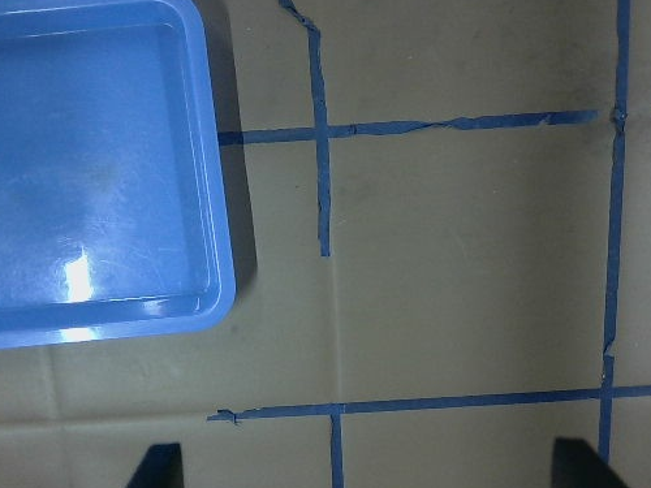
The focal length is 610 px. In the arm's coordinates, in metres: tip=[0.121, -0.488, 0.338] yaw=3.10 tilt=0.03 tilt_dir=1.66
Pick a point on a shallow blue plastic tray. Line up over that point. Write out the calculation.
Shallow blue plastic tray: pixel (63, 212)
Spot straight below the gripper: (333, 248)
Error right in the image: about -0.219 m
Error up in the image: about 0.036 m
Image right, in the arm's axes = (cos(yaw), sin(yaw)) = (cos(3.10), sin(3.10)) = (-0.999, 0.042)
Image up, in the arm's axes = (-sin(yaw), cos(yaw)) = (-0.042, -0.999)
Move = error right * image right + error up * image up = -0.219 * (-0.999, 0.042) + 0.036 * (-0.042, -0.999) = (0.217, -0.045) m
New position = tip + move = (0.121, -0.488) + (0.217, -0.045) = (0.338, -0.533) m
Length of the move = sqrt(0.217^2 + (-0.045)^2) = 0.222 m
Lined up to begin with (within 0.02 m)? 0.222 >= 0.02, so no
